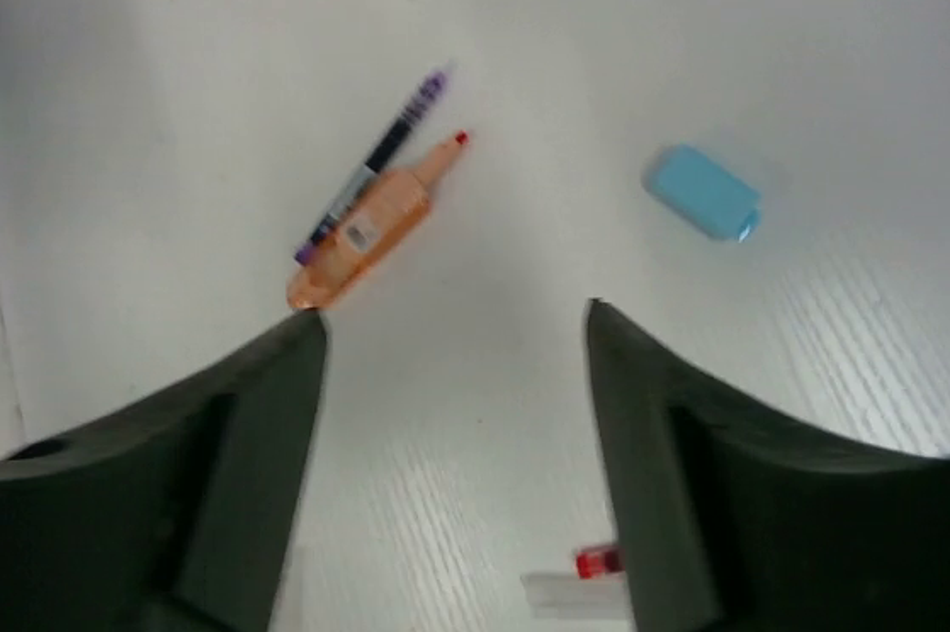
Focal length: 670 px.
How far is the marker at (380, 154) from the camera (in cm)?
32.4
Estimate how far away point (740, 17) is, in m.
0.289
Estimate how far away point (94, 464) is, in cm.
6.4
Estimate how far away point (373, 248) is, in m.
0.312
